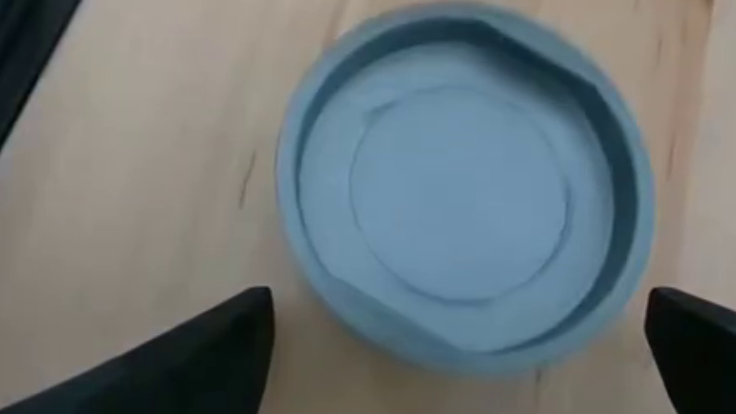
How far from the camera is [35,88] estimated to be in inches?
5.02

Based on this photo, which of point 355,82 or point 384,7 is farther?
point 384,7

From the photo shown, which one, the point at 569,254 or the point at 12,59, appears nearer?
the point at 569,254

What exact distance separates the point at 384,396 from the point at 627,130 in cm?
7.0

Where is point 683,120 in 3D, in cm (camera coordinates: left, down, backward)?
(-8.0, -2.2, -13.4)

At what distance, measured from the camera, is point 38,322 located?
4.46 inches

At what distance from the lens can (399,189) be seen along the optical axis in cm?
9.8

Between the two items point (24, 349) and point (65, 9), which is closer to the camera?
point (24, 349)

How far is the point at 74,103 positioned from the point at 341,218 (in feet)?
0.235

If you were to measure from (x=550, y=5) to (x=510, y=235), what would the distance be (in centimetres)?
7.6

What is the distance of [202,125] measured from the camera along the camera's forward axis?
0.416 feet

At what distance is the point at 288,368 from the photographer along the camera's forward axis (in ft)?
0.371

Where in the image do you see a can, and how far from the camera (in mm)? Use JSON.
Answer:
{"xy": [462, 182], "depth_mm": 99}

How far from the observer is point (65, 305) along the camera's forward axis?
0.376 ft

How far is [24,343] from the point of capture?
0.112 m

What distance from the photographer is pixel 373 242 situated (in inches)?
3.72

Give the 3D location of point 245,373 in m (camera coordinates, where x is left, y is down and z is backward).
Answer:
(0.020, 0.027, -0.092)

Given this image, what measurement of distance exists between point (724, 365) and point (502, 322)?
0.112 ft
